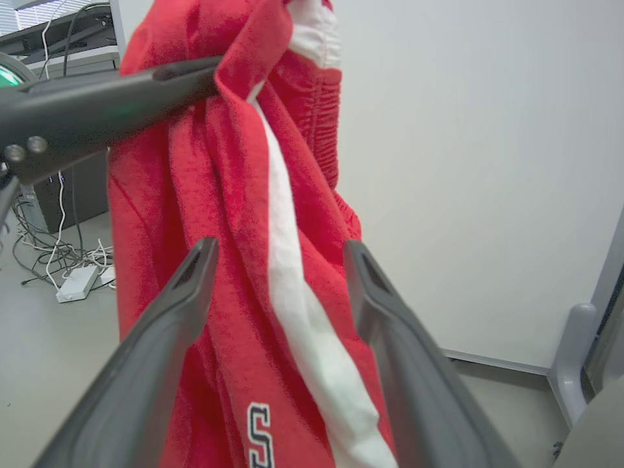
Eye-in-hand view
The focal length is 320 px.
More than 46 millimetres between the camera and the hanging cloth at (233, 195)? yes
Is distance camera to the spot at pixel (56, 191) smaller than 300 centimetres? yes
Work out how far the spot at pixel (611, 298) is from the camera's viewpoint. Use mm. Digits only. 598
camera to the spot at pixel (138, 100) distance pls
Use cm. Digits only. 8.8
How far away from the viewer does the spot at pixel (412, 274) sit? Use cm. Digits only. 68.6
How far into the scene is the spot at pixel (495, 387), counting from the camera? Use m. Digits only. 0.736
